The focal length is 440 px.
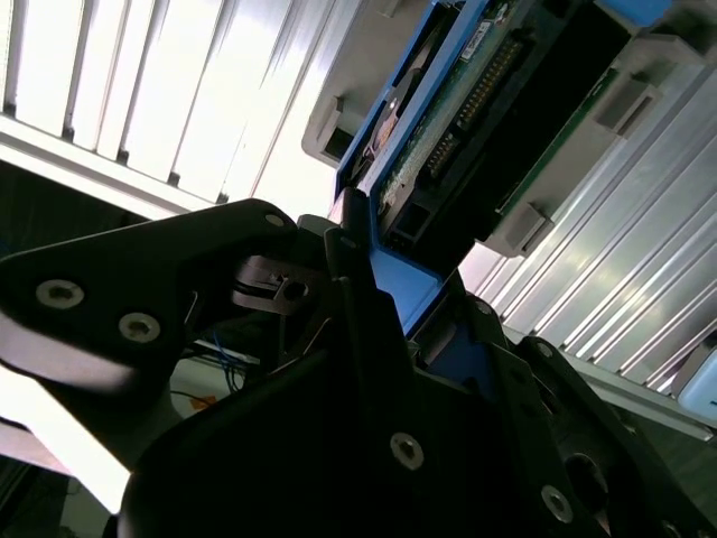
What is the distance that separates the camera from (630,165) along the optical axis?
350 millimetres

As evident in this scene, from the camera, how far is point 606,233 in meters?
0.381

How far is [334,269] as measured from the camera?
102 millimetres

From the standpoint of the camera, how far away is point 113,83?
0.309 meters

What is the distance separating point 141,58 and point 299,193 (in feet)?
0.468

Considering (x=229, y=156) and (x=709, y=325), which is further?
(x=709, y=325)

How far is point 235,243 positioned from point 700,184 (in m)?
0.409

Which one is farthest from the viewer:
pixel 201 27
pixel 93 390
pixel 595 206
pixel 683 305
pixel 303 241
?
pixel 683 305

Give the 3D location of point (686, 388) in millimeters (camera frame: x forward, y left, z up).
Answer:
(430, -322, -119)

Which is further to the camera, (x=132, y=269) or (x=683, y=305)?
(x=683, y=305)

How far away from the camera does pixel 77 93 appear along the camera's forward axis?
312mm

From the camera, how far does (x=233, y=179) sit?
349 millimetres

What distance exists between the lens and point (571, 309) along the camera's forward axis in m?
0.423

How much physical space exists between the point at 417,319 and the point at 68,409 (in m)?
0.095

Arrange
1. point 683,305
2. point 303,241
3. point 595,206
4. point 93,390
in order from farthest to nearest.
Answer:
point 683,305
point 595,206
point 303,241
point 93,390

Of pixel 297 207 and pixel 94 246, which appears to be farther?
pixel 297 207

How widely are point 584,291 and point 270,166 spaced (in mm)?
305

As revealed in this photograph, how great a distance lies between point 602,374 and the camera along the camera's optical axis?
46.9 centimetres

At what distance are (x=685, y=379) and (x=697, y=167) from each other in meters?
0.213

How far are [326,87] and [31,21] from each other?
0.196 metres

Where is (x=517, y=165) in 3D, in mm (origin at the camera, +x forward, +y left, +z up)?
(116, -42, 27)

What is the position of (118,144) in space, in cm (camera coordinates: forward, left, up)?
(33.1, 18.0, 9.2)

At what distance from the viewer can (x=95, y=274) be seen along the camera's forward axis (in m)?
0.074
